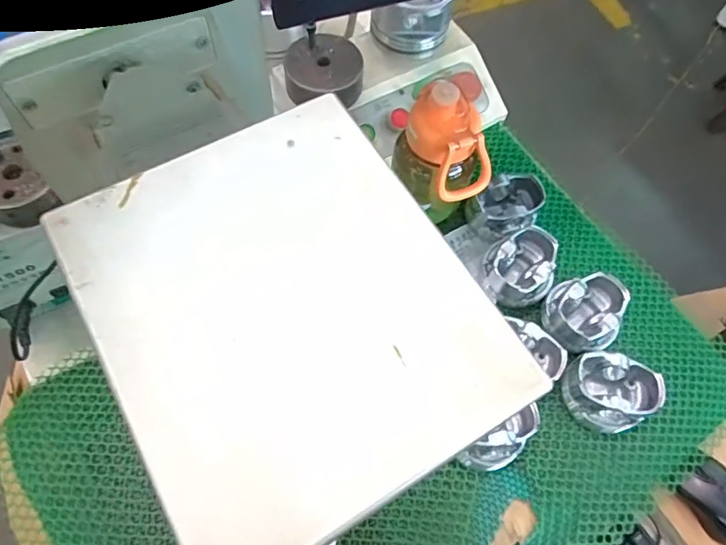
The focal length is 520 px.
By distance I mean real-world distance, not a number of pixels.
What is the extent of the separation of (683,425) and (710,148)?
1.452m

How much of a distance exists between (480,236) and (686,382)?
26.9cm

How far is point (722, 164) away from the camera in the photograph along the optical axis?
1625 millimetres

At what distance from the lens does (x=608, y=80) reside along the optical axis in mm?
1537

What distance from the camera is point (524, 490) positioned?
49.4 centimetres

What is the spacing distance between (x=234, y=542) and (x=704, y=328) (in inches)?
64.22

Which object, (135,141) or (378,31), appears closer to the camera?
(135,141)

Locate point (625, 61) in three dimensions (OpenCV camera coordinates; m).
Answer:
(0.813, -0.654, 1.597)

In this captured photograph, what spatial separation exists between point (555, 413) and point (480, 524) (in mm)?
137

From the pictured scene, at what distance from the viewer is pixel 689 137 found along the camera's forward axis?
1644 mm

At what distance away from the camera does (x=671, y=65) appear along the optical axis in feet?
5.560

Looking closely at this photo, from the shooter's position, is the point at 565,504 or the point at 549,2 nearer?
the point at 565,504

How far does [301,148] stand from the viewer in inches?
6.26

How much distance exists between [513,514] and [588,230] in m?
0.338

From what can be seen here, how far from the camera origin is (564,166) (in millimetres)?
1677

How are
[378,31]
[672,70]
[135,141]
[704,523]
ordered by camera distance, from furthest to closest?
[672,70] → [378,31] → [704,523] → [135,141]

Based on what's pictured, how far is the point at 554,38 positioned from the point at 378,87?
1.156 m

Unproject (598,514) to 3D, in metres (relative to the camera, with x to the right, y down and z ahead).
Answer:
(0.226, 0.232, 0.496)

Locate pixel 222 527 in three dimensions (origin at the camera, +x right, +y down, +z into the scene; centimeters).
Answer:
(-3.1, 5.6, 11.4)

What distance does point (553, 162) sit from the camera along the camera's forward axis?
168.9 centimetres

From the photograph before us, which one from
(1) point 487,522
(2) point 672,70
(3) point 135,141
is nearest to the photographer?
(3) point 135,141

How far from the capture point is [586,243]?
0.618 metres

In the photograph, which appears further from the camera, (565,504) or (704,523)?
(704,523)
